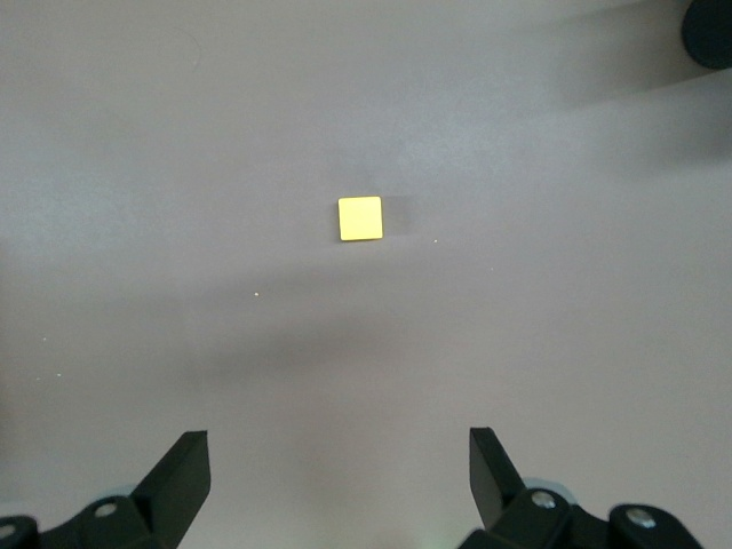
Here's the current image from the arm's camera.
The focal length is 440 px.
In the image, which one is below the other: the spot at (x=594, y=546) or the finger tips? In the image, the spot at (x=594, y=546) is below the finger tips.
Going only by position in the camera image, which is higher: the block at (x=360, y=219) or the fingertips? In the camera image, the block at (x=360, y=219) appears higher than the fingertips.
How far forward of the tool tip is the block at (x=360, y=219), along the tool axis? Along the tool axis, the block at (x=360, y=219) sits beyond the tool tip by 37.4 centimetres.
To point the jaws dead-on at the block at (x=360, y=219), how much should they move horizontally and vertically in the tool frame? To center the block at (x=360, y=219) on the tool axis, the gripper moves 0.5 centimetres to the right and 8.5 centimetres up.
